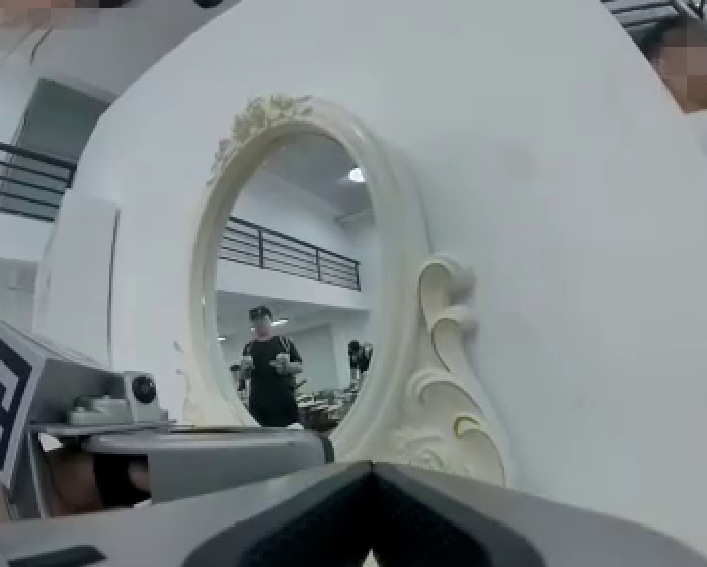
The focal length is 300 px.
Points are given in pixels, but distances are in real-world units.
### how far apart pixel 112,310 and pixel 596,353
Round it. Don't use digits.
One hundred thirty-nine centimetres

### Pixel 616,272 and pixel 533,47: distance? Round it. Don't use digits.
Thirty-two centimetres

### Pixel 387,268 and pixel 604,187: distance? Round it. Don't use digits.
Twenty-six centimetres

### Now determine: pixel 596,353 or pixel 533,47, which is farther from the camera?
Pixel 533,47

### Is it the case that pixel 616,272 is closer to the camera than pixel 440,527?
Nope

